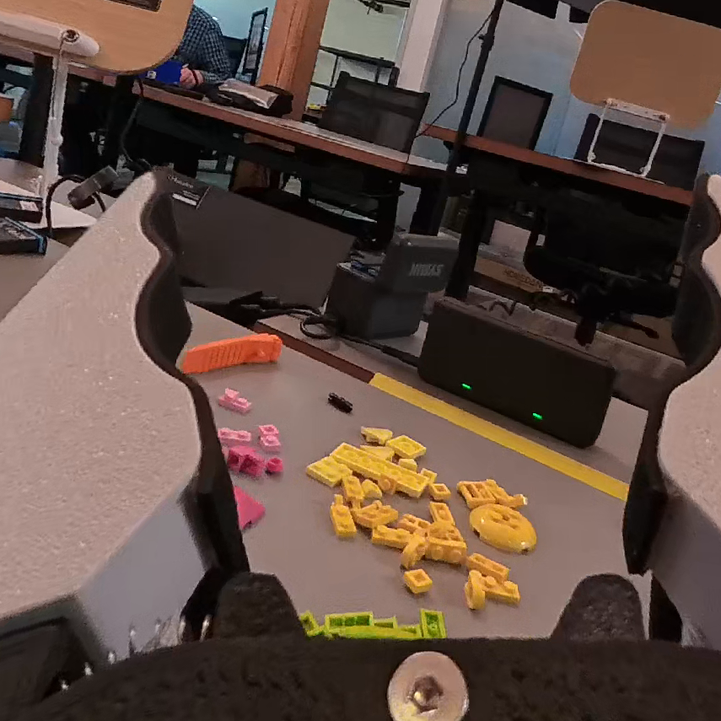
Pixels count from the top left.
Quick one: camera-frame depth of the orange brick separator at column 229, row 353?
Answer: 42.5 cm
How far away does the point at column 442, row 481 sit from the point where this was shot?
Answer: 36.0 cm
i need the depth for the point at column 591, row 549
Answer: 33.0 cm
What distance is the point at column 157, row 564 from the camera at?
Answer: 7.4 cm
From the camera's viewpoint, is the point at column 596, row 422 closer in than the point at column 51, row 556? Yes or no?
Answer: no
